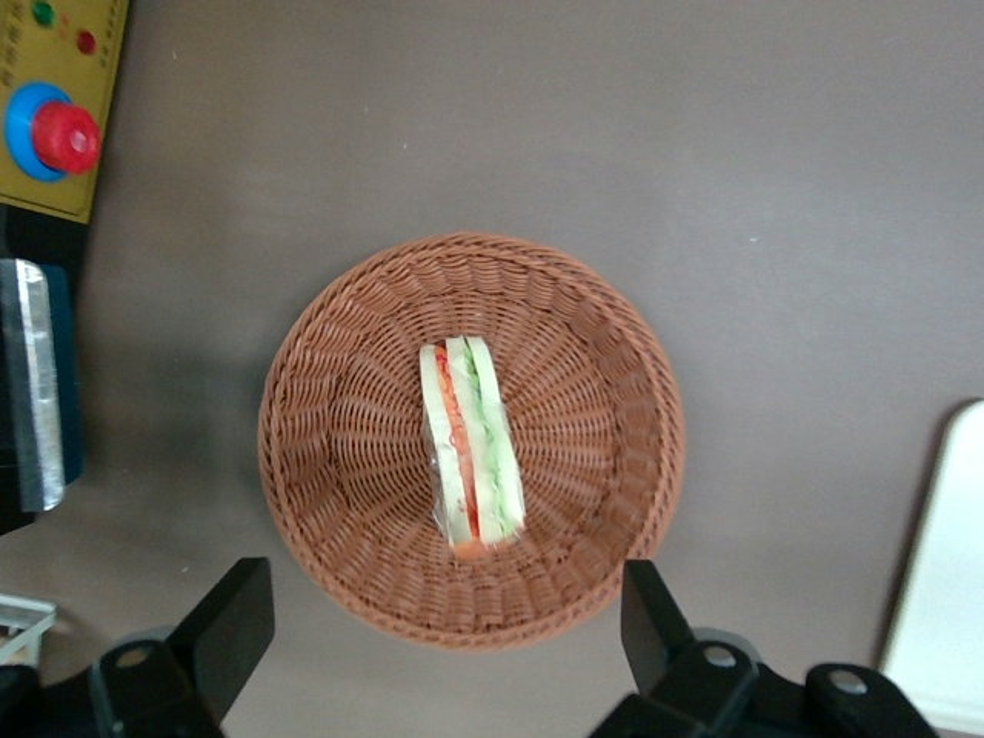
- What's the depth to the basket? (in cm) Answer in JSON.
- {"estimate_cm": 46.0}
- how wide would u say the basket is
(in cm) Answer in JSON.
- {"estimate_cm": 29.3}
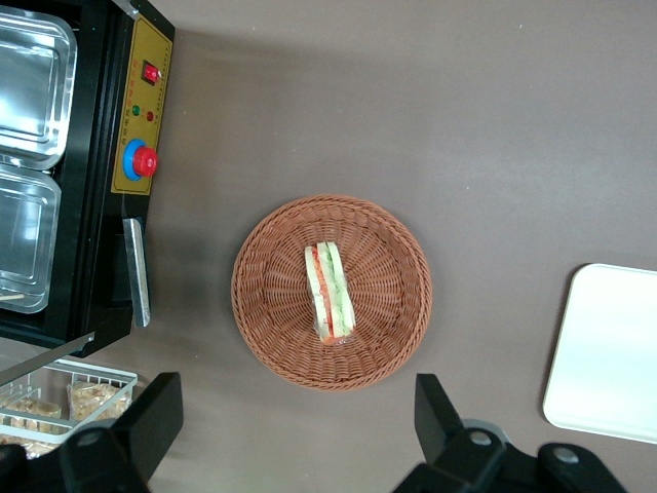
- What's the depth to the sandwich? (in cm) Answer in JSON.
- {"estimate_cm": 54.0}
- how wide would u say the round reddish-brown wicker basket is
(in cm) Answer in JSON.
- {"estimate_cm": 29.4}
